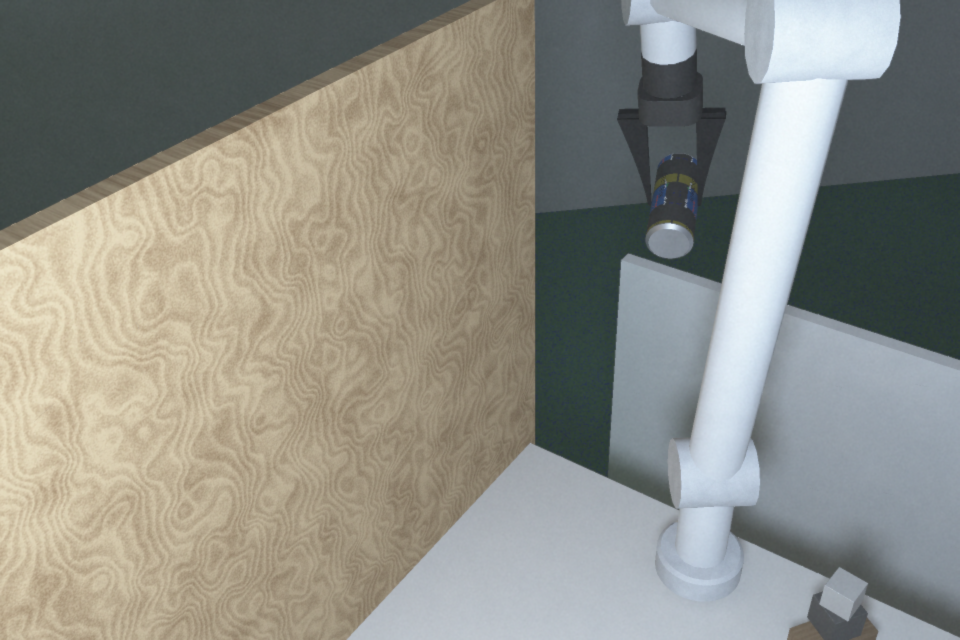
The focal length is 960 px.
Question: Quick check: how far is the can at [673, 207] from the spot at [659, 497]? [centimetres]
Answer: 63.1

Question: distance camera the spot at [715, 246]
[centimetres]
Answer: 334.6

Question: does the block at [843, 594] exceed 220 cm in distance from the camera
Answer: no

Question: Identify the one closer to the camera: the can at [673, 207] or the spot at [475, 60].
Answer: spot at [475, 60]

